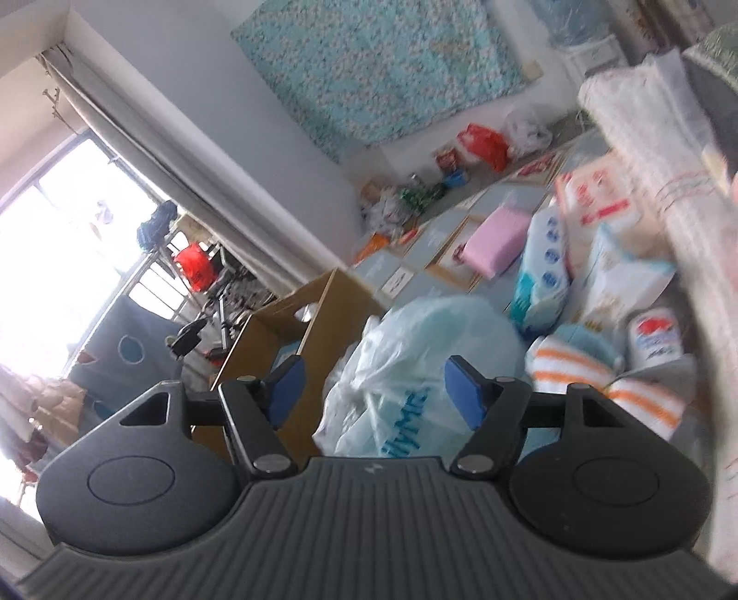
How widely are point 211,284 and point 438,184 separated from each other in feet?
5.361

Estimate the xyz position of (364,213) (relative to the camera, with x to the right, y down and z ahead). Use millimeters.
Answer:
(-50, -437, 2098)

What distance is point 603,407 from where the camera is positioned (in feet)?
0.228

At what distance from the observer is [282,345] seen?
2.323ft

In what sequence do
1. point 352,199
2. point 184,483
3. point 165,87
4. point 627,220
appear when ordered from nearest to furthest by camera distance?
1. point 184,483
2. point 627,220
3. point 165,87
4. point 352,199

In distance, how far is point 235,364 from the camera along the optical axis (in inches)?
23.94

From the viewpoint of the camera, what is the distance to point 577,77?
1151mm

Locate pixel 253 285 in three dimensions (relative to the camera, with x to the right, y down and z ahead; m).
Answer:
(-0.769, -0.002, 2.154)

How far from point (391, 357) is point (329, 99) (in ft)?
6.063

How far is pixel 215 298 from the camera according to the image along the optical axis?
219.5 cm

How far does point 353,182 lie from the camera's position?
2129 mm

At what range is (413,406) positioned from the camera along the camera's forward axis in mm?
277

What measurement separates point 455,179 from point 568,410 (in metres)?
1.884

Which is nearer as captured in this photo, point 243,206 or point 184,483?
point 184,483

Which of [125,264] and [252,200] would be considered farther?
[125,264]

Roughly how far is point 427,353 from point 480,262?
0.218m

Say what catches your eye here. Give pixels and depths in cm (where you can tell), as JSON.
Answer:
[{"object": "plastic bag", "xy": [415, 365], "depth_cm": 29.7}, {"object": "cardboard box", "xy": [295, 333]}]

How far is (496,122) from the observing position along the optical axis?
1.612 metres
